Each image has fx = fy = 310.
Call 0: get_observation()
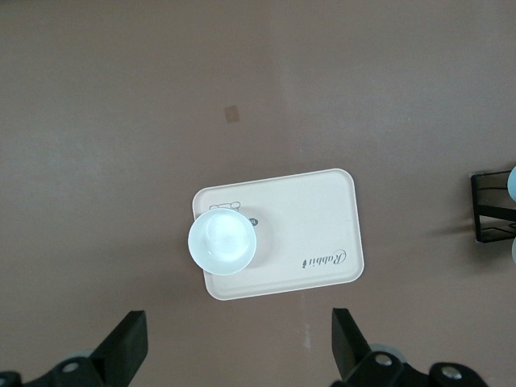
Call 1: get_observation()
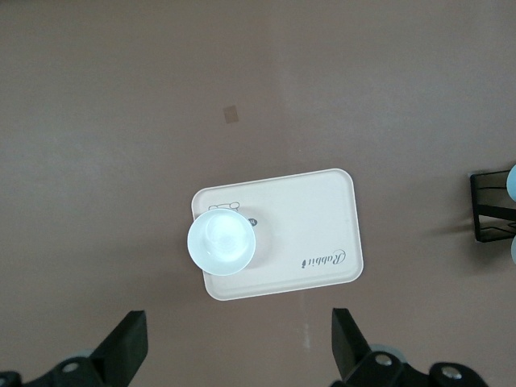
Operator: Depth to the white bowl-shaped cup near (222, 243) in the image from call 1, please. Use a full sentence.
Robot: The white bowl-shaped cup near (222, 243) in the image from call 1 appears at a camera distance of 585mm.
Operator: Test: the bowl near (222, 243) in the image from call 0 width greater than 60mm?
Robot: Yes.
